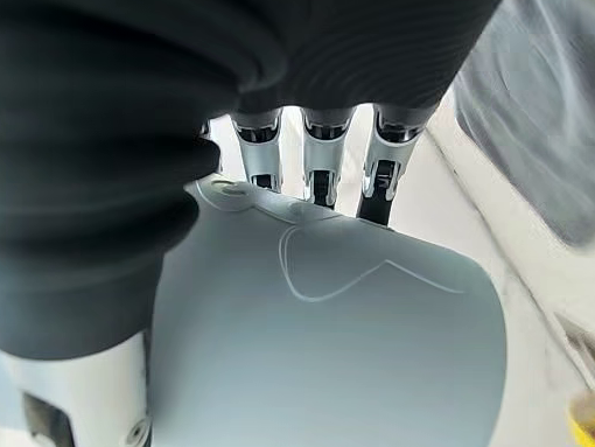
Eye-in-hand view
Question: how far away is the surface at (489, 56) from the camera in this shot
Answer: 37.6 cm

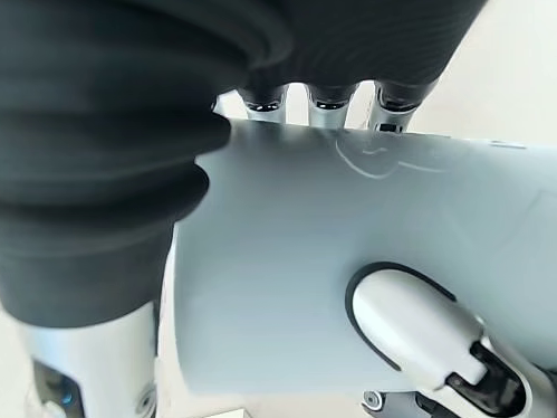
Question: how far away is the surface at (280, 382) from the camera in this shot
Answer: 10.1 cm

